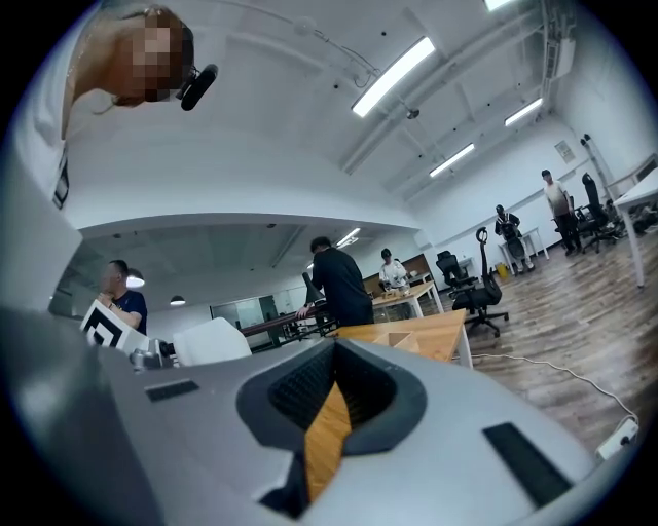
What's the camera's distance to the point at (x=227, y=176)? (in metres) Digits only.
1.53
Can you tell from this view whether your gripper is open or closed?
No, I can't clearly tell from this view whether my gripper is open or closed.
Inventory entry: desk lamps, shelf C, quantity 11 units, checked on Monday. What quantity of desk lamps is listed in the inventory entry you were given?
11 units
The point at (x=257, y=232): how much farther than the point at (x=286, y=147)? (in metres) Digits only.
2.21
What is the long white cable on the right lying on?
The white cable is lying on the wood-look floor.
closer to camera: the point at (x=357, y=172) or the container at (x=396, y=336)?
container at (x=396, y=336)
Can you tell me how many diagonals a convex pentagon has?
A convex pentagon has five diagonals.
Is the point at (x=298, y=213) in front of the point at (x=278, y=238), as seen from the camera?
Yes
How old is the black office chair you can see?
I can't tell the chair's age from a photo.
